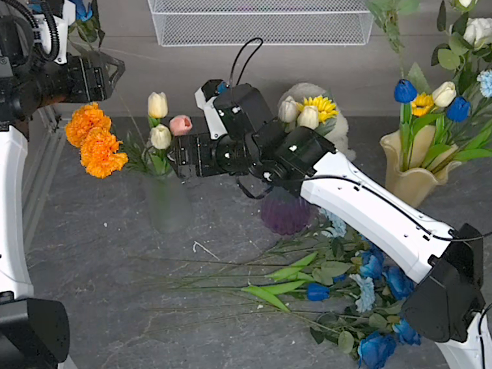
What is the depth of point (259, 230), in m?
1.017
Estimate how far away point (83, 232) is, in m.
1.021
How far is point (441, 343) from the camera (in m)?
0.566
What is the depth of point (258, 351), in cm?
86.1
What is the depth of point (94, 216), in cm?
104.3
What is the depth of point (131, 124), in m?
0.858
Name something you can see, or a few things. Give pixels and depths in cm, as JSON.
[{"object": "yellow sunflower centre vase", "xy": [327, 108], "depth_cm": 85.7}, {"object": "clear glass vase", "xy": [171, 204], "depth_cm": 104.4}]
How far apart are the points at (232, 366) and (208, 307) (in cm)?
11.9
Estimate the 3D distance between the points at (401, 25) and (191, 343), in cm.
68.9
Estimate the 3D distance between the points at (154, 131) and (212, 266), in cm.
33.4
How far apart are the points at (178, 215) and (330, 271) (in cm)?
33.6
